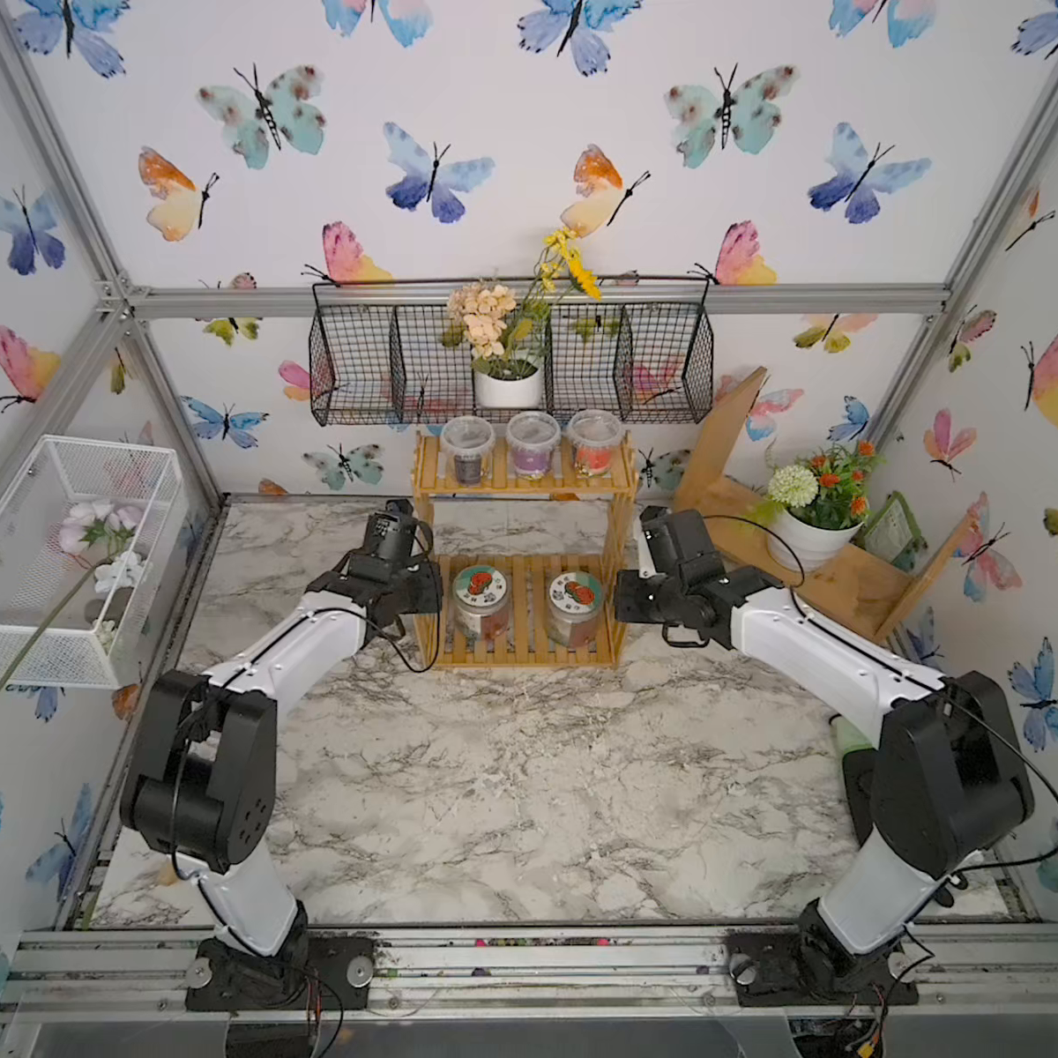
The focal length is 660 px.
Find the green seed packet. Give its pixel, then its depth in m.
(895, 535), 1.119 m
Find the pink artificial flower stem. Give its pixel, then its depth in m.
(94, 531), 0.758 m
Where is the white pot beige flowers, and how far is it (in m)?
(507, 335), 0.883 m
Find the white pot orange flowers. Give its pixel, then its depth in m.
(814, 514), 0.973 m
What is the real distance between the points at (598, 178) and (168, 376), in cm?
71.7
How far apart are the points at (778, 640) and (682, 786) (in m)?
0.38
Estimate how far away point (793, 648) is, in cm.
57.9
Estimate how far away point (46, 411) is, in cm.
78.5
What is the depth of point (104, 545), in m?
0.75
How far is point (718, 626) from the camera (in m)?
0.66
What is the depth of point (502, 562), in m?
1.11
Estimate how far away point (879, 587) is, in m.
1.01
